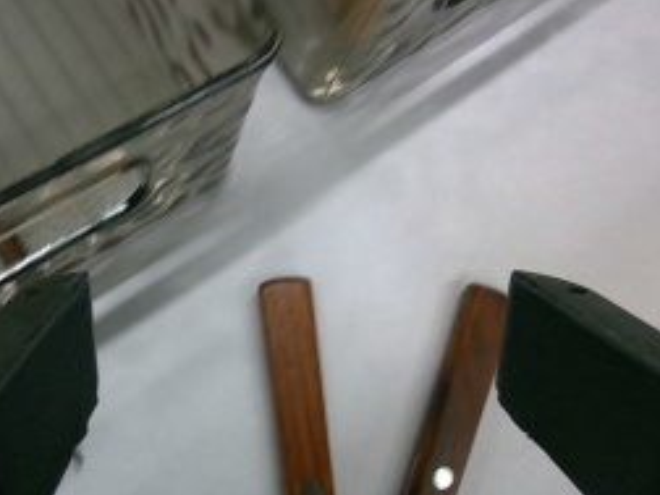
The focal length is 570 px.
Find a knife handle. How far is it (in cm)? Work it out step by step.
Pixel: (472, 360)
Edges: (423, 429), (470, 444)
Apparent size = √((470 - 423)² + (444 - 429)²) = 49 px
Actual size ≈ 1.5 cm
Depth = focal length × actual size / apparent size = 570 × 1.5 / 49 = 17.4 cm
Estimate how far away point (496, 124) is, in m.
0.20
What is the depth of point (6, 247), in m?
0.13
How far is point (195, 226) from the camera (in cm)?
18.0
